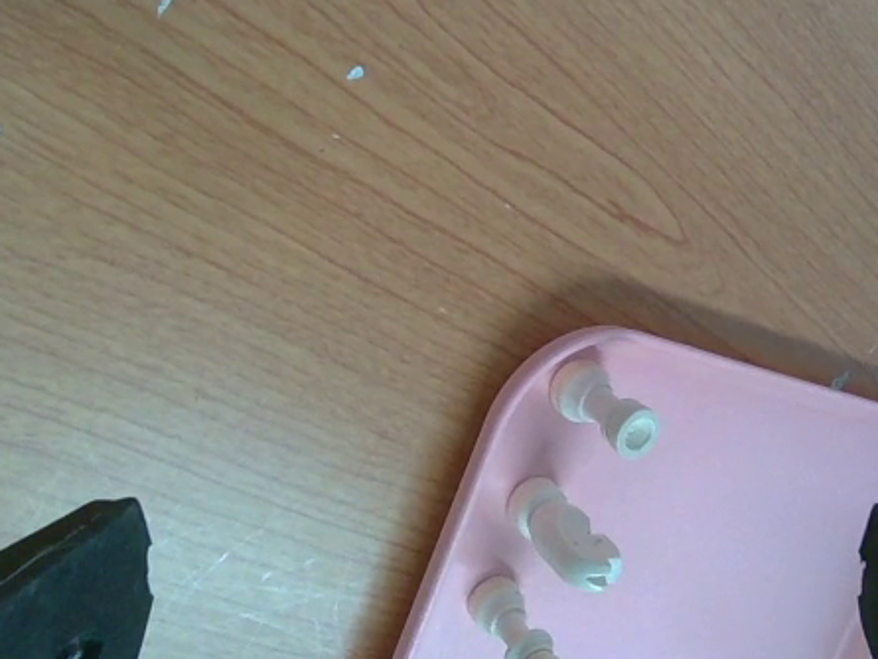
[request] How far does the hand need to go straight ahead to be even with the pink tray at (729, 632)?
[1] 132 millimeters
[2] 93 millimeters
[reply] [1]
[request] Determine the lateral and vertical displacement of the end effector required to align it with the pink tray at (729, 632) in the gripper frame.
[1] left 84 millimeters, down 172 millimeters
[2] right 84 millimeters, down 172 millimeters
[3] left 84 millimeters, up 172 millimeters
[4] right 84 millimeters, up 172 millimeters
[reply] [2]
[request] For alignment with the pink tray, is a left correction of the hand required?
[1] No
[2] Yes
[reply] [1]
